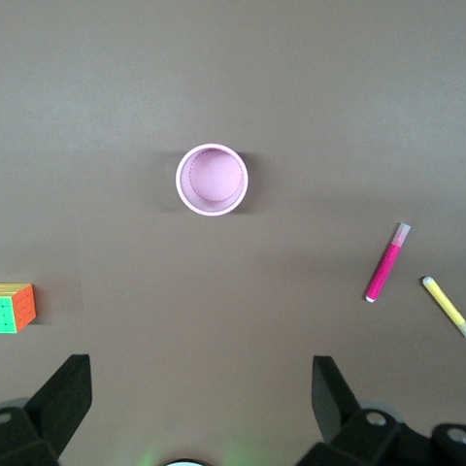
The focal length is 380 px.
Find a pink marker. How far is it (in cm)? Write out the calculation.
Pixel: (387, 262)
Opposite edges: (368, 301), (405, 224)
Span in the image = √((405 − 368)² + (301 − 224)²) = 85 px
True span ≈ 13.3 cm
Distance from the camera = focal length × true span ÷ span in the image = 380 × 13.3 ÷ 85 = 59.5 cm
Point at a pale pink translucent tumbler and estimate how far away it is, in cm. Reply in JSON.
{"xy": [213, 174], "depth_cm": 55.9}
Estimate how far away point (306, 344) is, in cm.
62.6
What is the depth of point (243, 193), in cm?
47.3
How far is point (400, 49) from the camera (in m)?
0.522
